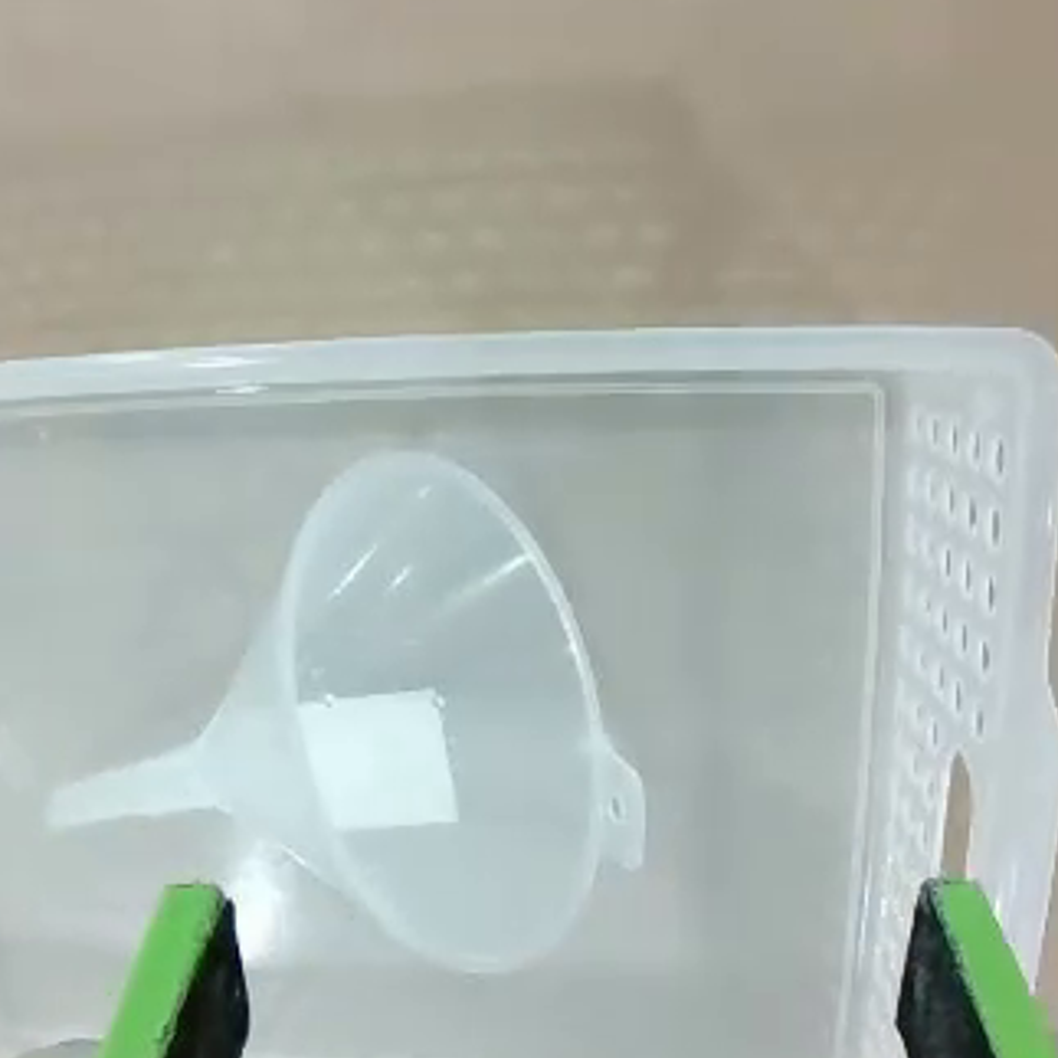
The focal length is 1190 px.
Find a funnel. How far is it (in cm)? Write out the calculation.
Position in the image: (437, 745)
Endpoints: (252, 640), (567, 922)
Size in the image = √((567 − 252)² + (922 − 640)²) = 423 px
Physical size ≈ 10.5 cm
Distance = focal length × physical size ÷ size in the image = 1190 × 10.5 ÷ 423 = 29.5 cm
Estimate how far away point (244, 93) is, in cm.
24.7
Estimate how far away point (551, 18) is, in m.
0.237
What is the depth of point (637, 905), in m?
0.289
